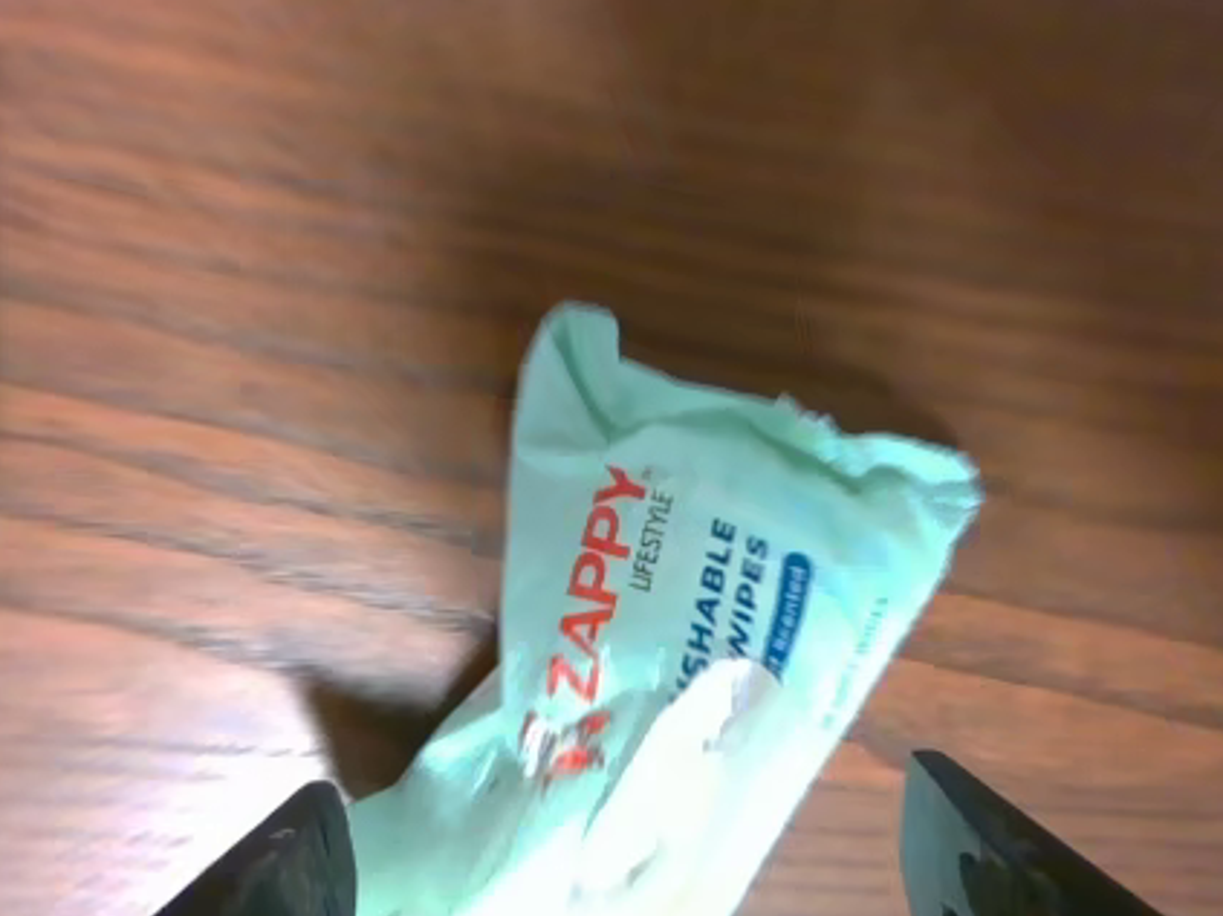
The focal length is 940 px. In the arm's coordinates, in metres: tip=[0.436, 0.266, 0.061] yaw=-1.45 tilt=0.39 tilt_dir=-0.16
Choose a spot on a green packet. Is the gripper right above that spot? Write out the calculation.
Green packet: pixel (735, 533)
Going straight down, the gripper lands at: (567, 725)
Offset right in the image ≈ 0.024 m
Offset up in the image ≈ 0.029 m
Image right, in the arm's axes = (cos(yaw), sin(yaw)) = (cos(-1.45), sin(-1.45)) = (0.121, -0.993)
Image up, in the arm's axes = (-sin(yaw), cos(yaw)) = (0.993, 0.121)
Move = offset right · image right + offset up · image up = 0.024 · (0.121, -0.993) + 0.029 · (0.993, 0.121) = (0.032, -0.020) m
Goal = tip + move = (0.436, 0.266) + (0.032, -0.020) = (0.468, 0.246) m
Distance to move = √(0.032² + (-0.020)²) = 0.038 m
Lined up (within 0.02 m)? 0.038 ≥ 0.02, so no
